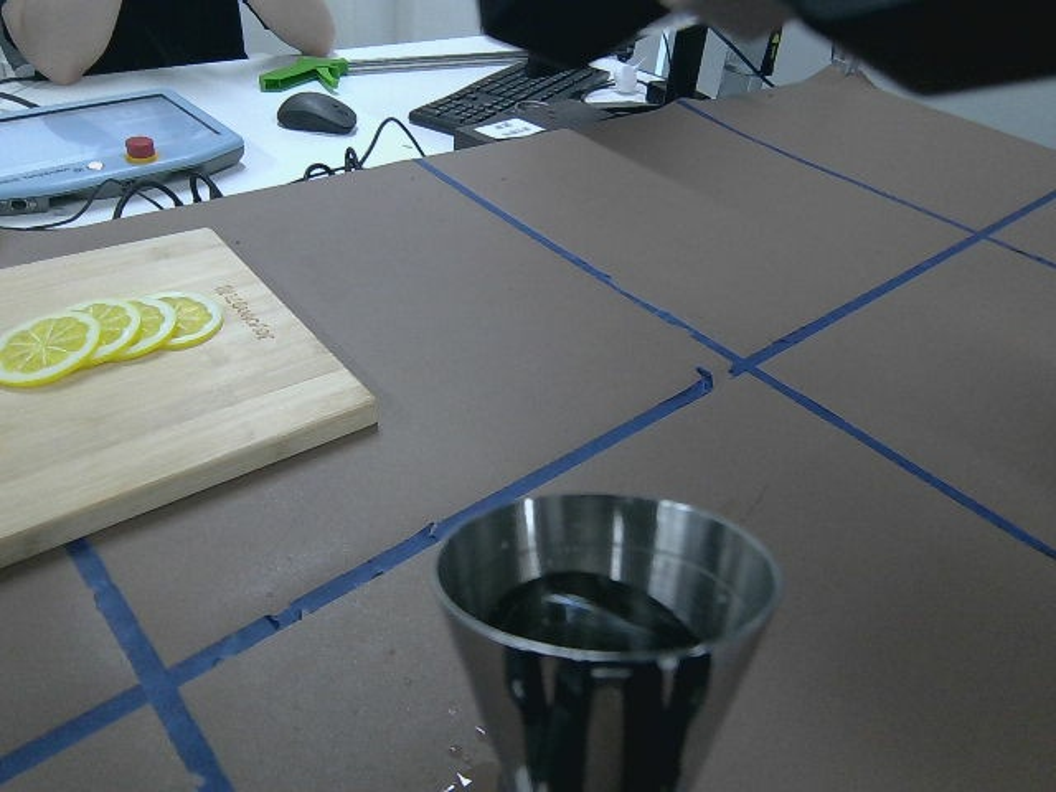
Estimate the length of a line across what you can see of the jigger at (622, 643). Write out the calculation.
True size ≈ 4.1 cm
Edge pixels: (456, 643), (756, 643)
Size in the image = 756 − 456 = 300 px
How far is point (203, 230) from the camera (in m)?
0.555
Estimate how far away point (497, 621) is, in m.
0.128
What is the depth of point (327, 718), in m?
0.298
